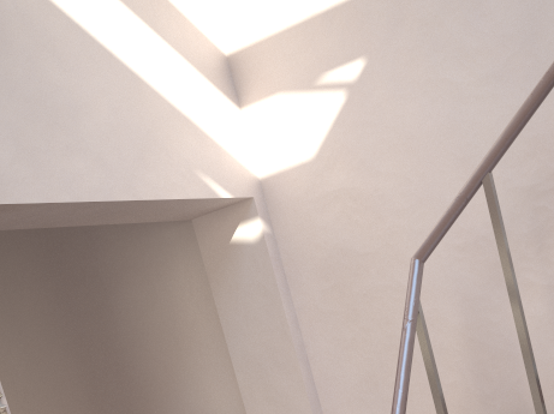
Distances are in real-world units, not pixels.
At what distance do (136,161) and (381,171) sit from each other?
108 cm

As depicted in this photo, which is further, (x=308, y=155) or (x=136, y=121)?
(x=308, y=155)

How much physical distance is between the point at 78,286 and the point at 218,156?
1363 mm

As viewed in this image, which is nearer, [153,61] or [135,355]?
[153,61]

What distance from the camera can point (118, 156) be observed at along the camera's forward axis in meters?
4.72

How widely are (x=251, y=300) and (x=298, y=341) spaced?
0.99 ft

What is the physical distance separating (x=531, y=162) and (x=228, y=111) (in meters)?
1.47

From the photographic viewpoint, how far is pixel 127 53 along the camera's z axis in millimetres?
4973

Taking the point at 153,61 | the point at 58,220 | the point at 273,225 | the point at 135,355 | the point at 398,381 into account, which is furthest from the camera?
the point at 135,355

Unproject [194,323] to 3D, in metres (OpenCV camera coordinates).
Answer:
(-0.43, 0.58, 5.75)

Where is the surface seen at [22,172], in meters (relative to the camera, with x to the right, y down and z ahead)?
(-0.90, -0.10, 4.26)

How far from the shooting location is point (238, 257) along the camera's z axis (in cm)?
547

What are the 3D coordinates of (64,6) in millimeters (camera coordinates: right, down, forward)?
(-798, -716, 4743)

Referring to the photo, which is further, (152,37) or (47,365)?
(47,365)

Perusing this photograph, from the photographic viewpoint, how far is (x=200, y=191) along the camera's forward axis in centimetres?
508

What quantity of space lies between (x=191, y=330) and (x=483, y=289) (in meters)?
1.64

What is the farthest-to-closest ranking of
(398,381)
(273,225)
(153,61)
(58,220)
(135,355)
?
1. (135,355)
2. (273,225)
3. (153,61)
4. (58,220)
5. (398,381)

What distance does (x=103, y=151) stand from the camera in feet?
15.3

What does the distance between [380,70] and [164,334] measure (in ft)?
5.81

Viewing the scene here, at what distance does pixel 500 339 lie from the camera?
15.8 ft

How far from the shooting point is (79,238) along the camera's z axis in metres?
6.14

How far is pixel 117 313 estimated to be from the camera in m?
6.03

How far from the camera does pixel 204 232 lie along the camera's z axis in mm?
5574
